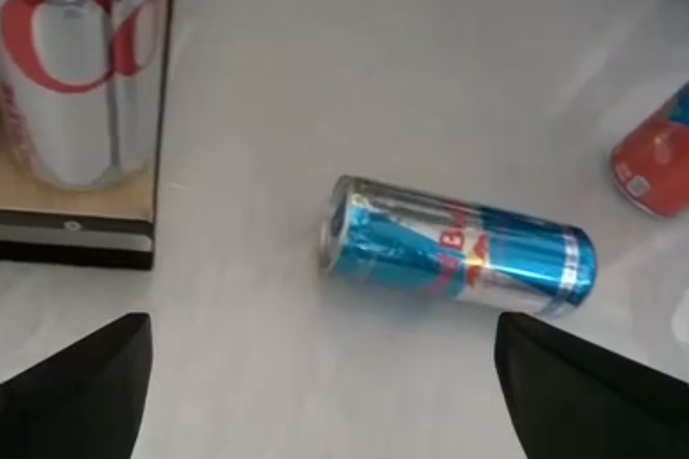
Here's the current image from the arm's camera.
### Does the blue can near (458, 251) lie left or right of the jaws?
right

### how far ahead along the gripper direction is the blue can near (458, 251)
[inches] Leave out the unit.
6.5

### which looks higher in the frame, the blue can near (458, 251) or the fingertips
the blue can near (458, 251)

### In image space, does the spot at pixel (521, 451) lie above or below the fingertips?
below

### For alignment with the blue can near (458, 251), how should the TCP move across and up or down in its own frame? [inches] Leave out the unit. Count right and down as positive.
3.3, 1.9

